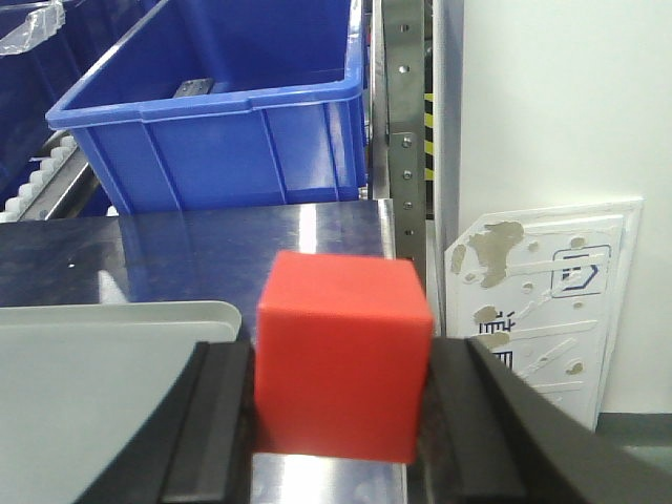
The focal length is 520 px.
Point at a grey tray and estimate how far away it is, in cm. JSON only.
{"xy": [87, 372], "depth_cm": 41.0}
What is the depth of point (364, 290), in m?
0.106
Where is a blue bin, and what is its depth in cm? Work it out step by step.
Location: (274, 135)
Edges: (53, 107), (361, 105)
Size in the image = √((361 − 53)² + (107 − 105)²) = 308 px
Real size ≈ 34.0 cm
Distance = focal length × real size ÷ size in the image = 520 × 34.0 ÷ 308 = 57.4 cm
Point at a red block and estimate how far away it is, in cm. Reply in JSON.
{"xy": [347, 324], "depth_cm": 9.6}
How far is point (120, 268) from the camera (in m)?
0.543
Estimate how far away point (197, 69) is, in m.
0.965
